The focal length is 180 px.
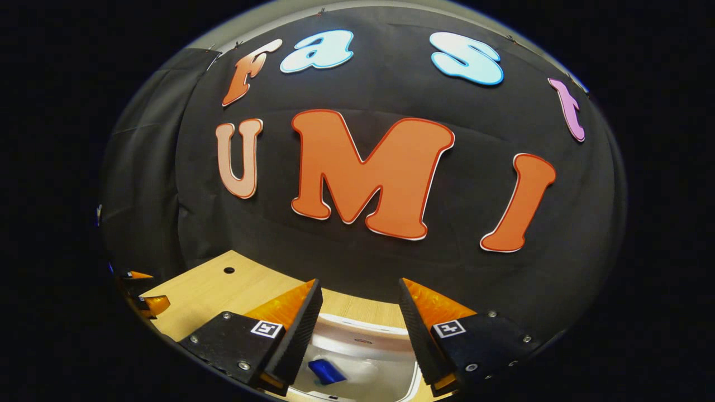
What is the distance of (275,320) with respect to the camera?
0.249ft

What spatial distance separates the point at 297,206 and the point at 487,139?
0.45m

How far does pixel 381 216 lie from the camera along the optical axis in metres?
0.37

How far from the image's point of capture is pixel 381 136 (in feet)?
1.01

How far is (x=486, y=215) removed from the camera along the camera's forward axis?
1.022 ft

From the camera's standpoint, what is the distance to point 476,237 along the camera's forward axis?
0.34 m

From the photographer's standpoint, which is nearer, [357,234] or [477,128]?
[477,128]

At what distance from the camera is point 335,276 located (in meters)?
0.50

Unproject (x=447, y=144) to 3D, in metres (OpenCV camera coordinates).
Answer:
(0.161, -0.126, 0.277)

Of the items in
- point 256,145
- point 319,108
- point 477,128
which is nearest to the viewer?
point 477,128

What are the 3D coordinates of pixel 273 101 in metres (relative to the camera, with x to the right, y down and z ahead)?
(-0.212, -0.294, 0.337)

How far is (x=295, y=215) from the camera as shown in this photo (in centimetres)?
44.0

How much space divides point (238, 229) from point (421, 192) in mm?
633

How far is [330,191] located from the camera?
1.234ft

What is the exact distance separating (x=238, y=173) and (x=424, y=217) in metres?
0.53

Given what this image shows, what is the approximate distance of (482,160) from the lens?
0.27 m

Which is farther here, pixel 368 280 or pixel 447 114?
pixel 368 280

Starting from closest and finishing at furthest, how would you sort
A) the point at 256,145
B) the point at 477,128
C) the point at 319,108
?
the point at 477,128 → the point at 319,108 → the point at 256,145

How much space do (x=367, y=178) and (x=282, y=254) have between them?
407 millimetres

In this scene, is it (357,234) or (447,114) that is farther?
(357,234)

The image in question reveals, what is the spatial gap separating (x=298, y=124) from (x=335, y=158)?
0.13m

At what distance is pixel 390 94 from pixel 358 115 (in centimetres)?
8.0

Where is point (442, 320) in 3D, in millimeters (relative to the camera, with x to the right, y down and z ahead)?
(48, 74, 73)
